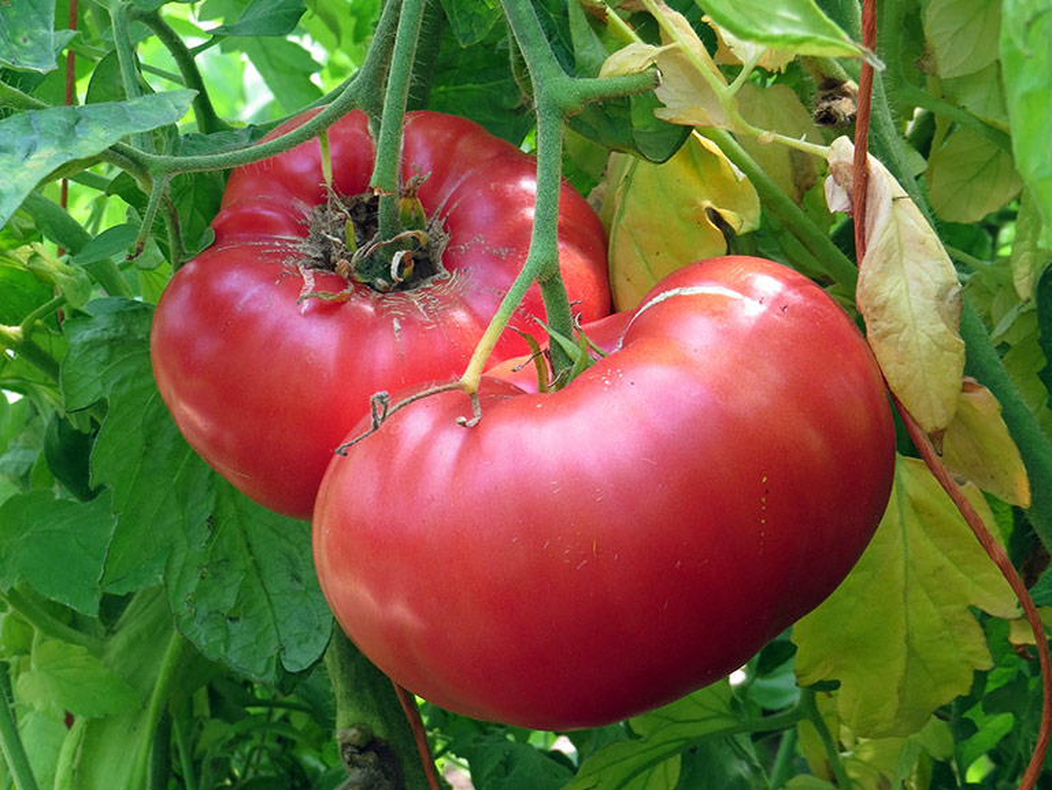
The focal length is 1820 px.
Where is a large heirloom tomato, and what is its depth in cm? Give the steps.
Pixel: (618, 507)
Opposite edges: (351, 634), (881, 384)
Apparent span = √((881 - 351)² + (634 - 384)²) = 586 px
True span ≈ 10.7 cm
Distance from the camera = focal length × true span / apparent span = 1820 × 10.7 / 586 = 33.2 cm
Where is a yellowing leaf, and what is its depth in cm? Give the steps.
Pixel: (906, 293)
Opposite edges: (845, 137), (944, 427)
Apparent span = √((944 - 845)² + (427 - 137)²) = 306 px
True span ≈ 5.7 cm
Distance from the camera = focal length × true span / apparent span = 1820 × 5.7 / 306 = 33.9 cm
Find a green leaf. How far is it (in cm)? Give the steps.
Pixel: (133, 441)
Opposite edges: (100, 301), (160, 575)
Apparent span = √((160 - 100)² + (575 - 301)²) = 280 px
True span ≈ 7.0 cm
Distance from the camera = focal length × true span / apparent span = 1820 × 7.0 / 280 = 45.5 cm
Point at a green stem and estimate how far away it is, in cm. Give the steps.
Pixel: (789, 212)
Opposite edges: (711, 129), (854, 290)
Apparent span = √((854 - 711)² + (290 - 129)²) = 215 px
True span ≈ 4.9 cm
Distance from the camera = focal length × true span / apparent span = 1820 × 4.9 / 215 = 41.5 cm
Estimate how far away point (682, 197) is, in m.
0.419
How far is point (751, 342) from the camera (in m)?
0.339
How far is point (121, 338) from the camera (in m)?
0.461
